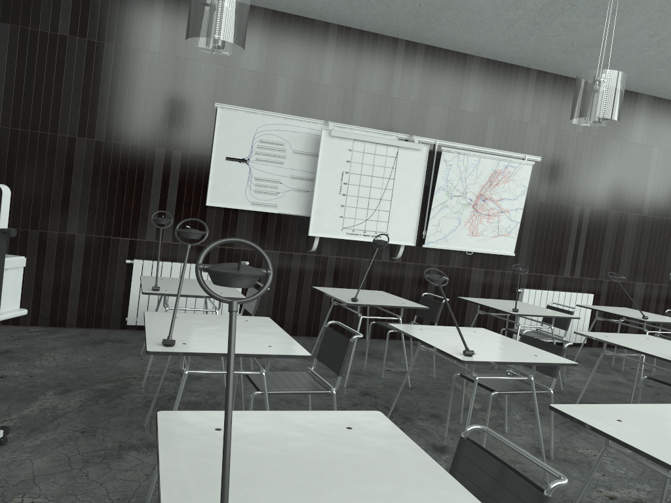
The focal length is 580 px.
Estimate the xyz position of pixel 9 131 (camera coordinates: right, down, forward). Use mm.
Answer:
(-2858, -1048, 5094)

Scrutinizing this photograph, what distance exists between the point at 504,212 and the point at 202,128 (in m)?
3.47

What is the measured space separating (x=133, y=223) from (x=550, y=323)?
4072 mm

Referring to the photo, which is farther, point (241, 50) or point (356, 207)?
point (356, 207)

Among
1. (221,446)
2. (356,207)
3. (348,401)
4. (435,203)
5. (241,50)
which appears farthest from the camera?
(435,203)

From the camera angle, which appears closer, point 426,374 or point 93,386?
point 93,386

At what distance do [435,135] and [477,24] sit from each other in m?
1.20

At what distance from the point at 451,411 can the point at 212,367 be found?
73.4 inches

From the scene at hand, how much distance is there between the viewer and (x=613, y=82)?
4.41 metres

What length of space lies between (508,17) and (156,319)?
4.76 metres

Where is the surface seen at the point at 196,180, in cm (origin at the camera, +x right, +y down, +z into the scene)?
(-135, -69, 564)

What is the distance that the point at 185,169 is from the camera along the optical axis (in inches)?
220

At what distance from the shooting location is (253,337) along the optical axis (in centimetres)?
280

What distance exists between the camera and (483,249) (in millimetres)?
6659

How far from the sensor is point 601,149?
282 inches

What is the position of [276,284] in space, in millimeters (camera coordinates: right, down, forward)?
(-605, 341, 5991)

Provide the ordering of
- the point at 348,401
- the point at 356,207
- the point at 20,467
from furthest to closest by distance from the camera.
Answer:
the point at 356,207 → the point at 348,401 → the point at 20,467

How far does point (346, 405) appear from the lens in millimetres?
4029

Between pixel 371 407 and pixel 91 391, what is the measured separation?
6.07ft

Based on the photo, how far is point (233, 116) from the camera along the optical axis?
5.67m

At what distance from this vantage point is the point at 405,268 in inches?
254

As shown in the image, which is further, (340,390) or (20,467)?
(340,390)

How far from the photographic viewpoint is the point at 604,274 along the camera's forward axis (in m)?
7.35
